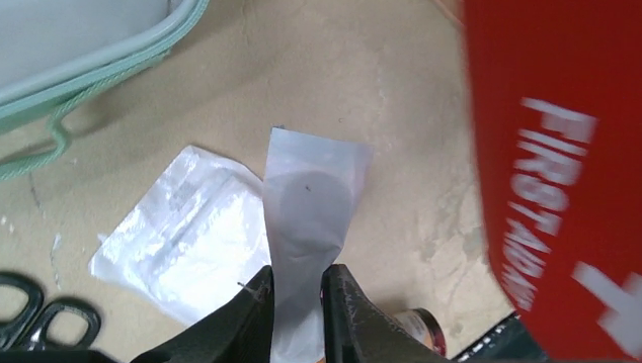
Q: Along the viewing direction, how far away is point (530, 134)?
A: 10.5 cm
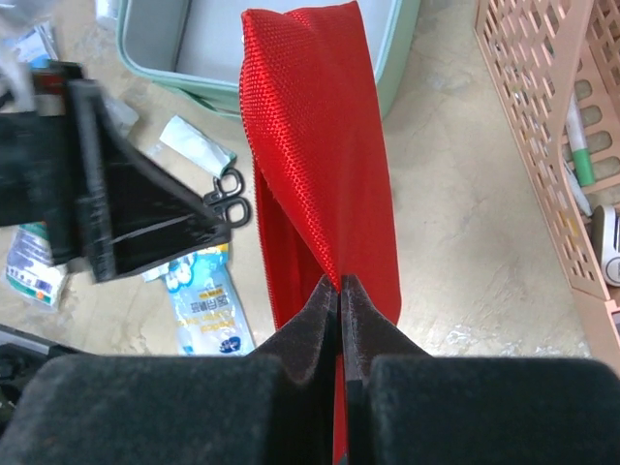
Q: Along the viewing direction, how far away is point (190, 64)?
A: 46.6 cm
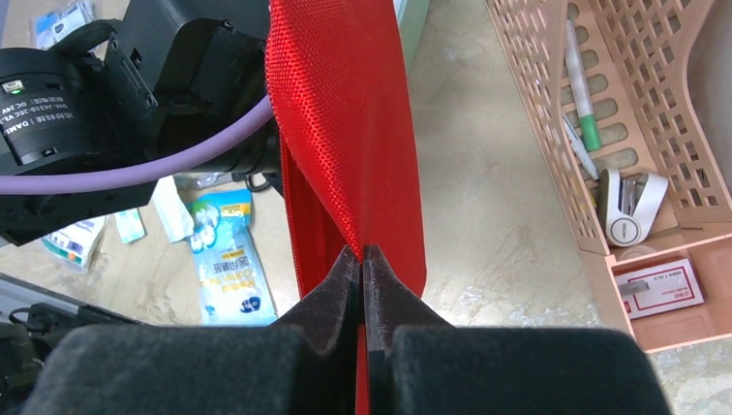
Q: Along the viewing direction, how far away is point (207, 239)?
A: 45.6 cm
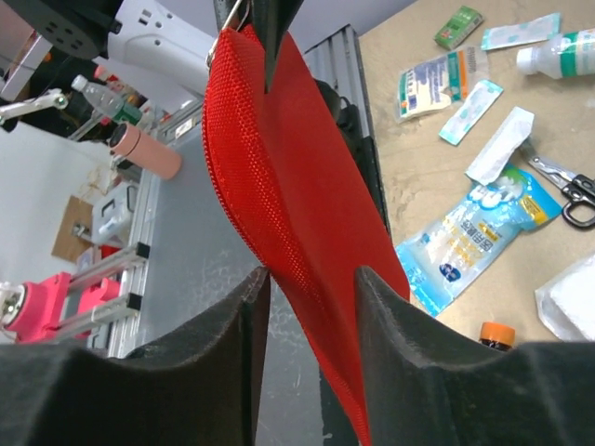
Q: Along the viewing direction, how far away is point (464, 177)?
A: 46.8 cm
